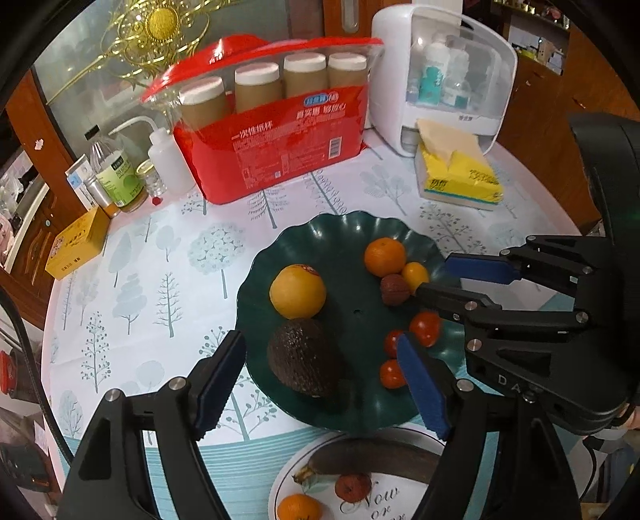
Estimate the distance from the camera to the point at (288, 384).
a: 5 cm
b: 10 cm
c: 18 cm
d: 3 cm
c
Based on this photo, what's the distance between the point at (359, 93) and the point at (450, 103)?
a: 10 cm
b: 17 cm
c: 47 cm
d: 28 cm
b
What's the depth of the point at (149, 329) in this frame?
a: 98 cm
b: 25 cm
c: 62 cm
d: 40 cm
b
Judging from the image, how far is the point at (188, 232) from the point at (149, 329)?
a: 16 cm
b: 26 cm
a
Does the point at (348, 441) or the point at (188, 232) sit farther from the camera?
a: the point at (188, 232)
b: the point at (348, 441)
a
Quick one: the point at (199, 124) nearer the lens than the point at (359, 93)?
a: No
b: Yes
b
